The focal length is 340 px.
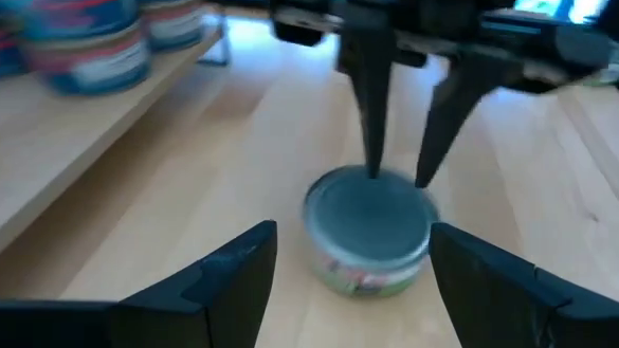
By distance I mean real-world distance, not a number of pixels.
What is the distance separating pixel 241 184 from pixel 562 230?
233mm

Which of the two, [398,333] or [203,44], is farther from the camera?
[203,44]

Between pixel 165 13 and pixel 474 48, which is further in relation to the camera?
pixel 165 13

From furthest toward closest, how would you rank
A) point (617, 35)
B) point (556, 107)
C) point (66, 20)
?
point (617, 35) > point (556, 107) > point (66, 20)

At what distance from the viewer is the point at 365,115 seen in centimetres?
18.3

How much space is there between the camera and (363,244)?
0.187 meters

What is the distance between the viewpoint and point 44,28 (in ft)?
0.724

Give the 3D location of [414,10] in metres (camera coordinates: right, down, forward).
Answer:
(0.052, -0.082, 0.170)

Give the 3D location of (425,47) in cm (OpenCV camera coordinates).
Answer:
(6.2, -6.7, 18.0)

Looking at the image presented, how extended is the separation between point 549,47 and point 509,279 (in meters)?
0.156

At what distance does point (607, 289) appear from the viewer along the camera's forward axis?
20.1cm

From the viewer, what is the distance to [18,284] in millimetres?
198

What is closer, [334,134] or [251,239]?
[251,239]

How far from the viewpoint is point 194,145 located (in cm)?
28.8

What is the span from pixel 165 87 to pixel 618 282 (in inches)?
13.61

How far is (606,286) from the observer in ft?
0.664

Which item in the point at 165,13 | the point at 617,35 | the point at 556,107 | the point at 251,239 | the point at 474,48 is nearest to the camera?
the point at 251,239

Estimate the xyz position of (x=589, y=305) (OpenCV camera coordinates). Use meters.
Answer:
(0.048, 0.023, 0.056)

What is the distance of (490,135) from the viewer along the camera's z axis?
31.2cm

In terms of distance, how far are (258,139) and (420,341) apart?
0.197 m

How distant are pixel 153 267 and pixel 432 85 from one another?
0.328 m

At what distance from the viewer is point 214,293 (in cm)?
6.1

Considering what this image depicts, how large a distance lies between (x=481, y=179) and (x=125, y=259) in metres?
0.262
